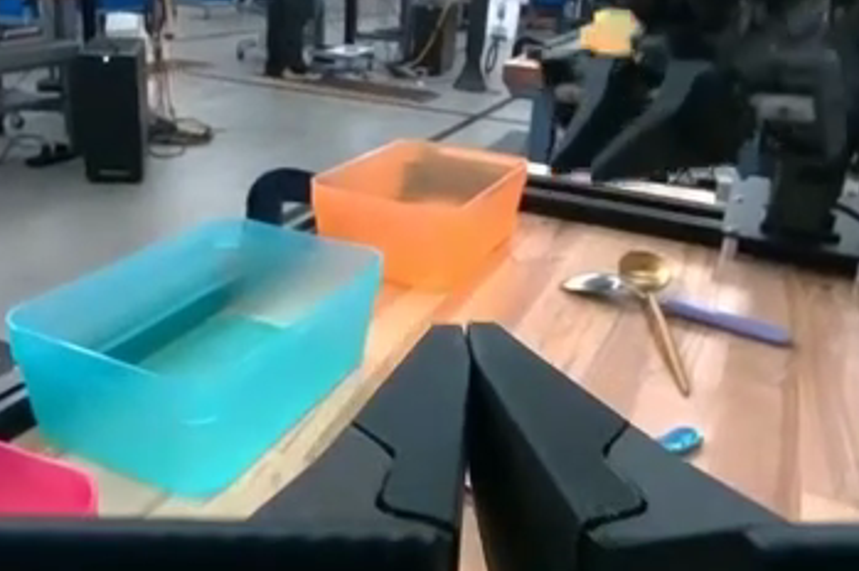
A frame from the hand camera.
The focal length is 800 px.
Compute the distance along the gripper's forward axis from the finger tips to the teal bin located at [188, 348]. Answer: 0.337 metres
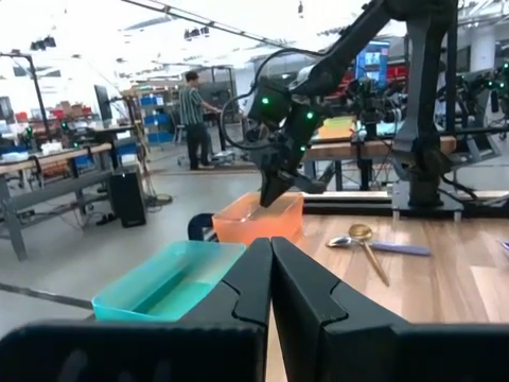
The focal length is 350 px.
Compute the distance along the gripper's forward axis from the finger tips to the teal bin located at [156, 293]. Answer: 0.312 metres
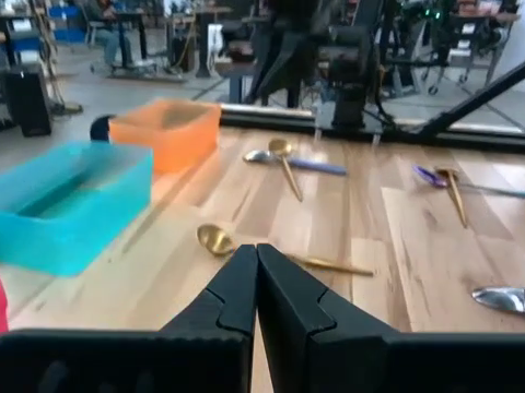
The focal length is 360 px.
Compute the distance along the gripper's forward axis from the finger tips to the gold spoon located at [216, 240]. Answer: 0.230 metres
